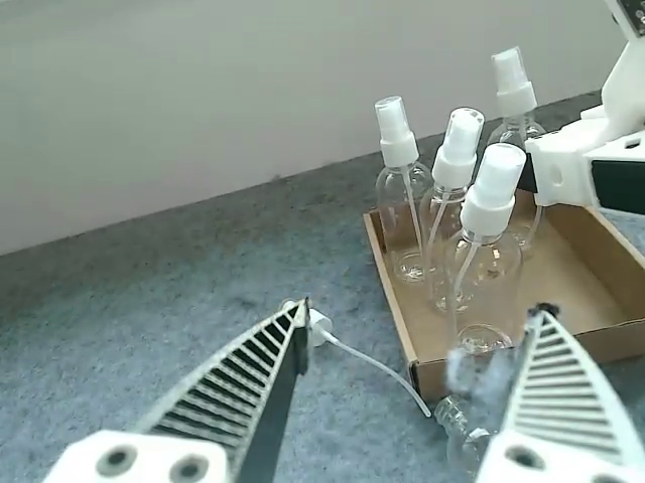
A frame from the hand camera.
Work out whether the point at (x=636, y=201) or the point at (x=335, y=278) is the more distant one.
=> The point at (x=335, y=278)
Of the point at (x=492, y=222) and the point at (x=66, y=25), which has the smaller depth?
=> The point at (x=492, y=222)
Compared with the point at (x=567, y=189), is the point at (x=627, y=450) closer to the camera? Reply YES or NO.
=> YES
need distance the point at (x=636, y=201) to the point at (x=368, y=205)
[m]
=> 0.262 m
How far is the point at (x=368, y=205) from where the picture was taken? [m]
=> 0.442 m
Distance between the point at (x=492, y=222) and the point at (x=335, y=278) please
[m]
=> 0.182 m
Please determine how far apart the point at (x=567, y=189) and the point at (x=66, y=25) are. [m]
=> 0.427 m
